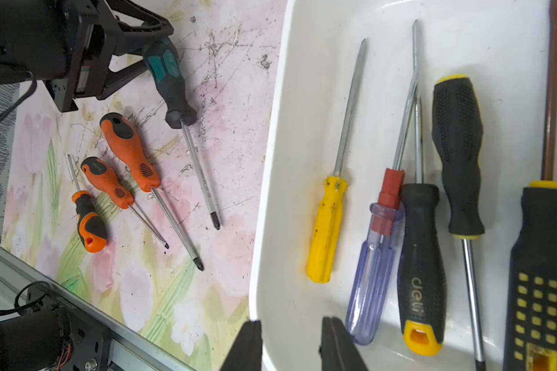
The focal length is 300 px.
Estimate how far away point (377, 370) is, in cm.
17.6
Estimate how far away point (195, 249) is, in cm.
28.8
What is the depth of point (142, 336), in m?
0.318
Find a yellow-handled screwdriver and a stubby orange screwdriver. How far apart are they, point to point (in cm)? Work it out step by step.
Yellow-handled screwdriver: at (328, 219), depth ≈ 20.1 cm
Stubby orange screwdriver: at (99, 173), depth ≈ 34.1 cm
Gap across the image ≈ 24.6 cm
Depth gap = 34.1 − 20.1 = 14.0 cm
Distance = √(gap across the image² + depth gap²) = √(24.6² + 14.0²) = 28.3 cm
